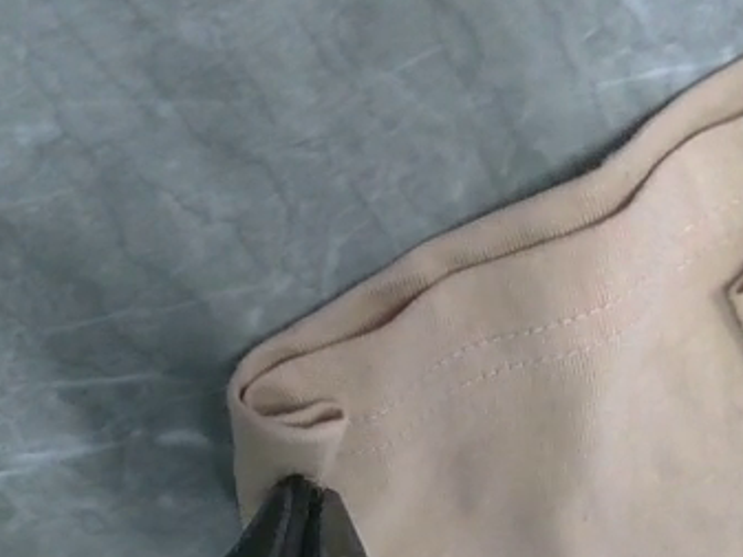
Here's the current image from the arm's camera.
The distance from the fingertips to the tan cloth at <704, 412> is 82 millimeters.
